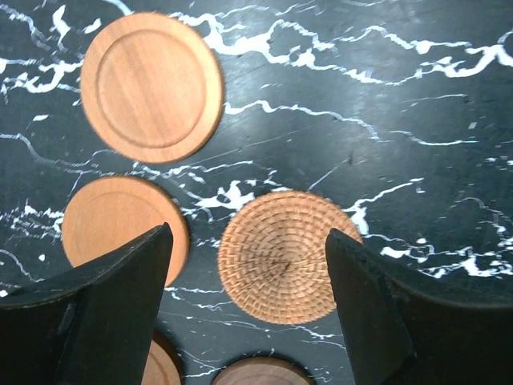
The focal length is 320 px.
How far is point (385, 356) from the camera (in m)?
0.081
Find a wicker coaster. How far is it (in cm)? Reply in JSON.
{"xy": [271, 260], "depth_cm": 21.6}
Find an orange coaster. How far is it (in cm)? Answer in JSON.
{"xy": [152, 82], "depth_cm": 19.2}
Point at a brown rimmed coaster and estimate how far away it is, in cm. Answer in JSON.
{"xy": [260, 370], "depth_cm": 23.6}
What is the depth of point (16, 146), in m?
0.213
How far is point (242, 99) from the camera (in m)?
0.197
